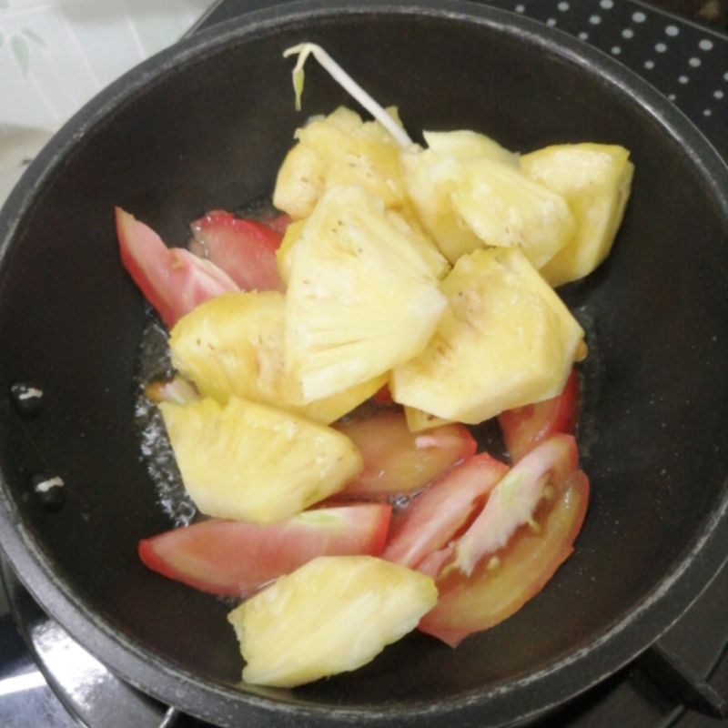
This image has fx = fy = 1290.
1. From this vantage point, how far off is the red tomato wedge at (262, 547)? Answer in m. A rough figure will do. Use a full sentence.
The camera sees the red tomato wedge at (262, 547) at a depth of 0.37 m.
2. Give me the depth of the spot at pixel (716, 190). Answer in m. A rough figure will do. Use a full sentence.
The camera depth at the spot at pixel (716, 190) is 0.36 m.
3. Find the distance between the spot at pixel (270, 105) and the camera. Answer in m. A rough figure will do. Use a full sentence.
The distance between the camera and the spot at pixel (270, 105) comes out to 0.43 m.
